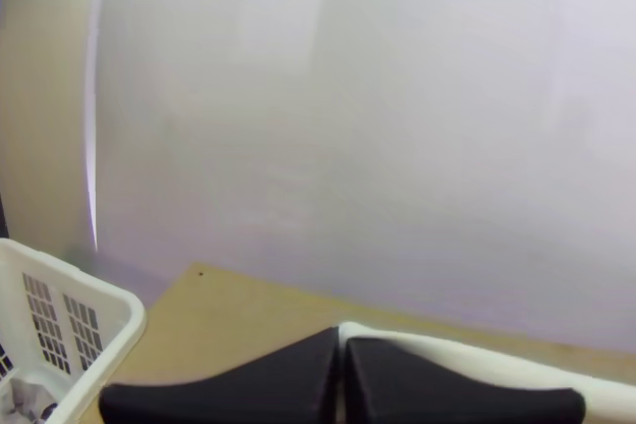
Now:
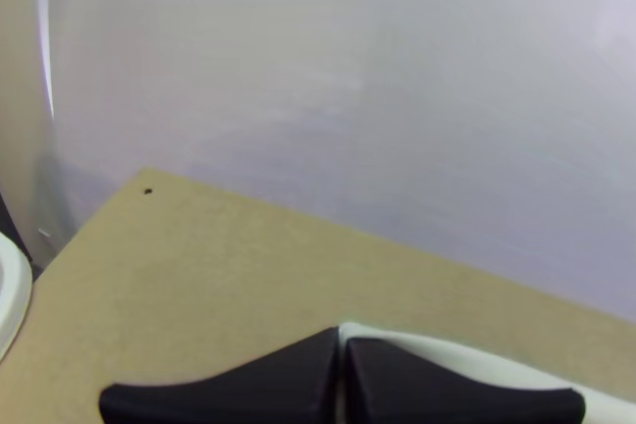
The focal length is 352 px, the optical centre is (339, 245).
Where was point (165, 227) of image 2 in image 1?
[216, 291]
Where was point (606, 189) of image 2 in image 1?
[466, 257]
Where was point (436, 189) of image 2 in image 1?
[358, 272]
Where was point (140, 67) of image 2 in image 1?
[178, 198]
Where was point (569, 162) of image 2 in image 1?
[435, 246]
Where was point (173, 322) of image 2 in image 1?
[229, 328]
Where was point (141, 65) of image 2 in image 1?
[178, 197]
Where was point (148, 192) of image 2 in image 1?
[200, 274]
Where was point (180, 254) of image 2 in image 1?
[227, 302]
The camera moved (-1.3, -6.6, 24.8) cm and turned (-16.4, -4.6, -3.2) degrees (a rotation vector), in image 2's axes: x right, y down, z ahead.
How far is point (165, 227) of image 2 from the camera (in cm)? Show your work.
Same point in image 1: (216, 291)
Lens distortion: too large to triangulate
Depth ≈ 21.2 cm
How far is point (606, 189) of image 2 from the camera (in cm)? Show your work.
Same point in image 1: (466, 257)
Lens distortion: too large to triangulate
Depth ≈ 27.6 cm
